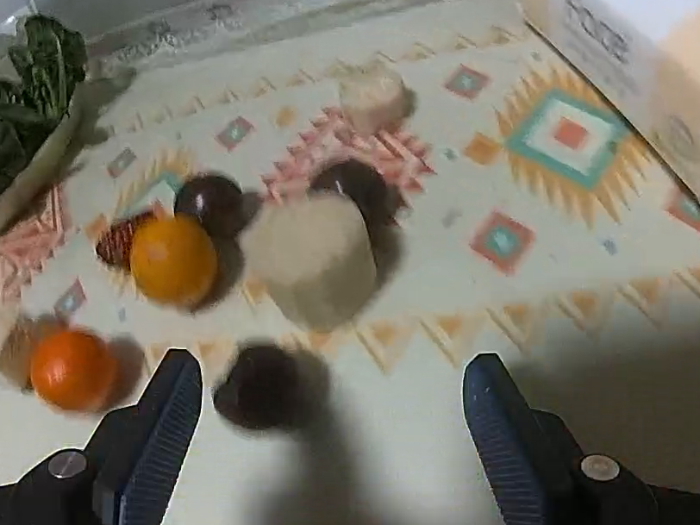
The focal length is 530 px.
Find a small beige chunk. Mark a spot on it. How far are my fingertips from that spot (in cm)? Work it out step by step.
Where the fingertips would meet: at (334, 370), depth ≈ 12.9 cm
Small beige chunk: at (311, 248), depth ≈ 15.3 cm
Ahead = object depth - fingertip depth = 15.3 - 12.9 = 2.4 cm
Right of the fingertips ≈ -0.6 cm
Down from the fingertips ≈ -3.0 cm
Straight-line distance = √(ahead² + right² + down²) = √(2.4² + (-0.6)² + (-3.0)²) = 3.9 cm
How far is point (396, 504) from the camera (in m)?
0.129
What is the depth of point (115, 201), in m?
0.256
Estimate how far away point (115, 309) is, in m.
0.208
